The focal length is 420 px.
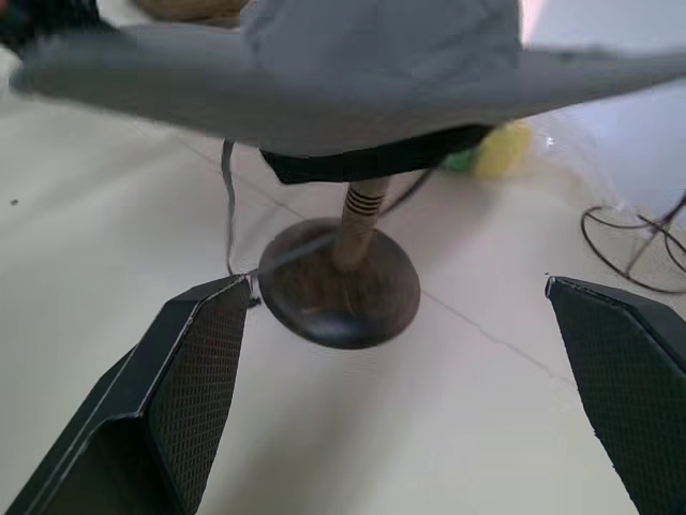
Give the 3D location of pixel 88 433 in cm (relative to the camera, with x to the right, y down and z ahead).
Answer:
(-3.2, 2.3, 5.4)

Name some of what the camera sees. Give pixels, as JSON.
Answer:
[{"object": "hat stand", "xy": [341, 282]}]

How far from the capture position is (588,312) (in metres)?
0.086

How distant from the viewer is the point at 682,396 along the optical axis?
0.200ft

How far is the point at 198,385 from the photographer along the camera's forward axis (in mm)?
71

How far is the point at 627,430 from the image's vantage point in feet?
0.238

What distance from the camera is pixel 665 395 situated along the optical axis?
64mm

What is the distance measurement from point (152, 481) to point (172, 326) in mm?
23

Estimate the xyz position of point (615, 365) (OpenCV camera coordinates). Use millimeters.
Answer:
(51, 20, 76)

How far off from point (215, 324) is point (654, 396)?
75mm

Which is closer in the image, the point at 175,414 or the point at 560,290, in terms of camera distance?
the point at 175,414

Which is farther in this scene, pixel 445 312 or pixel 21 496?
pixel 445 312

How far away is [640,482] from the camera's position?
2.76 inches

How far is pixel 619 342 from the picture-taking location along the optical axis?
75mm

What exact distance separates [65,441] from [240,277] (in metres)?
0.047

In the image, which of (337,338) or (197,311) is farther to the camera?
(337,338)

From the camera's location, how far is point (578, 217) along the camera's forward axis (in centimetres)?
50.2
